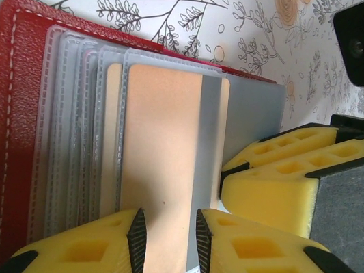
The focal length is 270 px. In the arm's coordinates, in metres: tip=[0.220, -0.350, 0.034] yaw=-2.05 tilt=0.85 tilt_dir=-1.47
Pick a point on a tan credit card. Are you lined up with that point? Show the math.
Tan credit card: at (159, 150)
Going straight down, the gripper lands at: (153, 213)
Error right in the image ≈ 0.002 m
Error up in the image ≈ 0.025 m
Image right, in the arm's axes = (cos(yaw), sin(yaw)) = (cos(-2.05), sin(-2.05)) = (-0.461, -0.887)
Image up, in the arm's axes = (-sin(yaw), cos(yaw)) = (0.887, -0.461)
Move = error right × image right + error up × image up = 0.002 × (-0.461, -0.887) + 0.025 × (0.887, -0.461) = (0.021, -0.013) m
New position = tip + move = (0.220, -0.350) + (0.021, -0.013) = (0.241, -0.363) m
Distance to move = √(0.021² + (-0.013)²) = 0.025 m
Lined up (within 0.02 m)? 0.025 ≥ 0.02, so no
